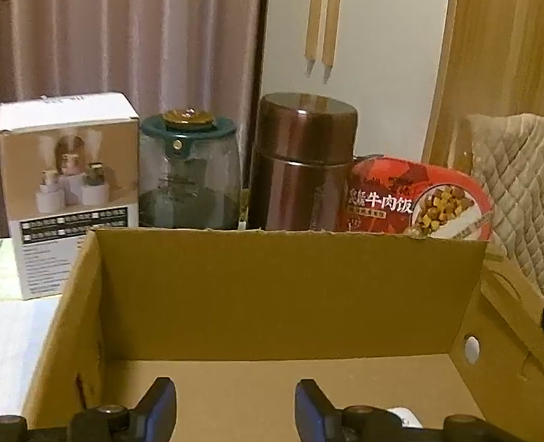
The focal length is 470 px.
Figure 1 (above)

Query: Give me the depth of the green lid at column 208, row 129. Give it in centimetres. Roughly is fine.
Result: around 48 cm
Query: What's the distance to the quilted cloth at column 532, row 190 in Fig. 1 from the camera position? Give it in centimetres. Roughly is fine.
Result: around 70 cm
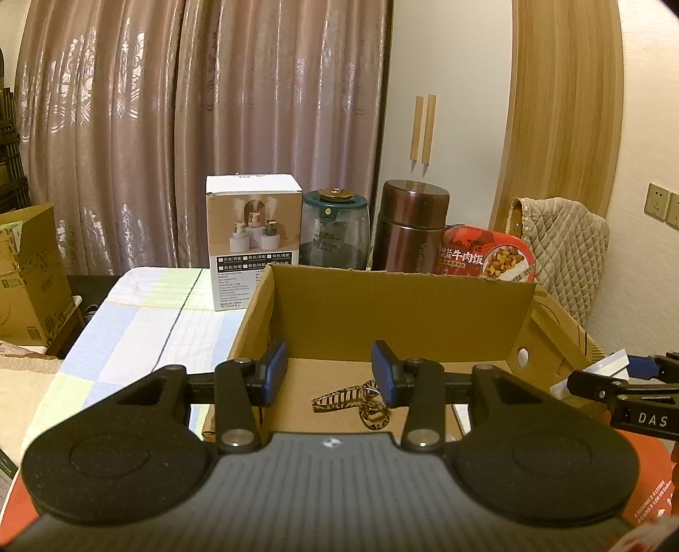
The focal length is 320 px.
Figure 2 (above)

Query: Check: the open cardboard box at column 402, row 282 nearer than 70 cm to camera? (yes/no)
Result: yes
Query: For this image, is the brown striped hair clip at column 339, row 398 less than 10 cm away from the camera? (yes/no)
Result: no
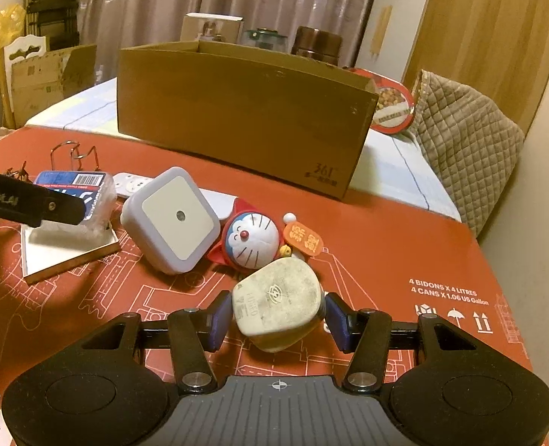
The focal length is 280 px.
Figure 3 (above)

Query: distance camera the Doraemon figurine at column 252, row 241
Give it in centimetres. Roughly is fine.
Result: around 18 cm
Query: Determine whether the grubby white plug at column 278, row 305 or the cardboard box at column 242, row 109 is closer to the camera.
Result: the grubby white plug
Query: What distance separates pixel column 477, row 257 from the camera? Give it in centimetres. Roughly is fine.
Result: around 29 cm
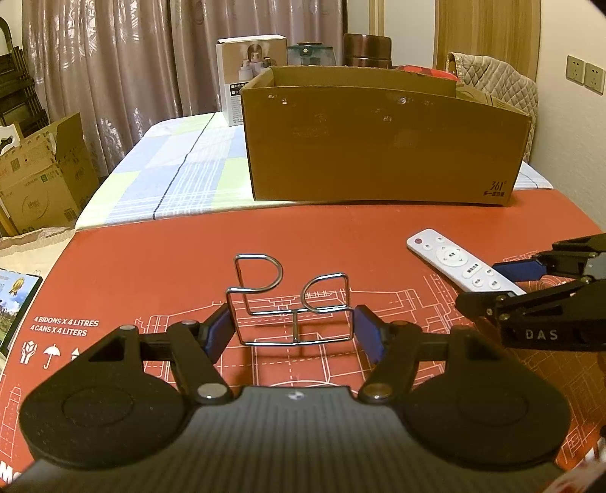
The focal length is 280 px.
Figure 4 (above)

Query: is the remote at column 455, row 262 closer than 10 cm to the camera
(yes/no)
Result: no
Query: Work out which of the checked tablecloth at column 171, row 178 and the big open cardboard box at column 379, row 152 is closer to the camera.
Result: the big open cardboard box
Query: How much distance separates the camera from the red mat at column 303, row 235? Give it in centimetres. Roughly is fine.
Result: around 27 cm
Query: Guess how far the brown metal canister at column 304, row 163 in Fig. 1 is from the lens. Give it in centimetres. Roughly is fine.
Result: around 49 cm
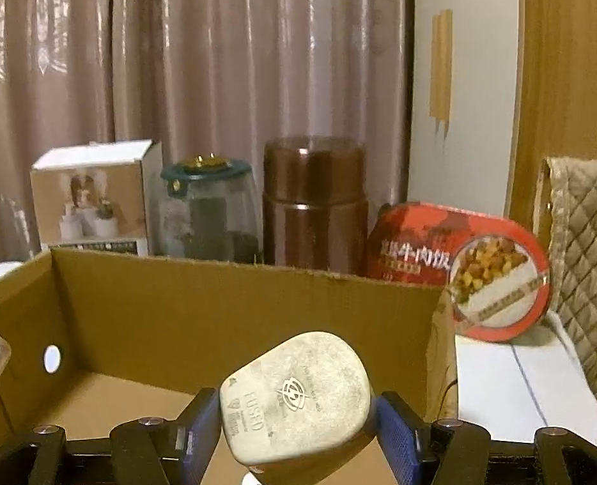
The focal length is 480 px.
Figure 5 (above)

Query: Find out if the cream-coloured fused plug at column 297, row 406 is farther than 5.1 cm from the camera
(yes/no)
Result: yes
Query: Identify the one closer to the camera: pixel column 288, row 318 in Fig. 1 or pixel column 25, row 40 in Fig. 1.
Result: pixel column 288, row 318 in Fig. 1
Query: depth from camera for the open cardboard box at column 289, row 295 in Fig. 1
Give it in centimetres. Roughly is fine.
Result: around 37 cm
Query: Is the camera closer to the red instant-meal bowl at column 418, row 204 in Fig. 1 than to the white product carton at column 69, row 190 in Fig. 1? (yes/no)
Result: no
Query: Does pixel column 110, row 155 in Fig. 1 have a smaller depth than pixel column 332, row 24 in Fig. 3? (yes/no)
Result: yes
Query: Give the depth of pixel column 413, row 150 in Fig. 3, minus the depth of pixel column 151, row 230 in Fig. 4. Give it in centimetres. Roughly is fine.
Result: 27 cm
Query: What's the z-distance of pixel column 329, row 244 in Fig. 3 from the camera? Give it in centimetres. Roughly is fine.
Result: around 26 cm
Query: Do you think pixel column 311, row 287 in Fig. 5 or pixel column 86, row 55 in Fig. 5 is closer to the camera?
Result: pixel column 311, row 287 in Fig. 5
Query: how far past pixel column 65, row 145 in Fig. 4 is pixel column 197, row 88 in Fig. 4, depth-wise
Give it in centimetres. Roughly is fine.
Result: around 48 cm
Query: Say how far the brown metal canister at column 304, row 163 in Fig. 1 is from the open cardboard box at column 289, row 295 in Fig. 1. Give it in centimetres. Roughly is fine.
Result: around 17 cm
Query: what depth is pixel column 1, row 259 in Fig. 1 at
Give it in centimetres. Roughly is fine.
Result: around 49 cm
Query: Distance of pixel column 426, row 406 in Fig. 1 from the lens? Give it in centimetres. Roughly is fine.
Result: around 37 cm
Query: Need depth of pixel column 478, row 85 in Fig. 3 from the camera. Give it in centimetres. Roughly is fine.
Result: around 58 cm
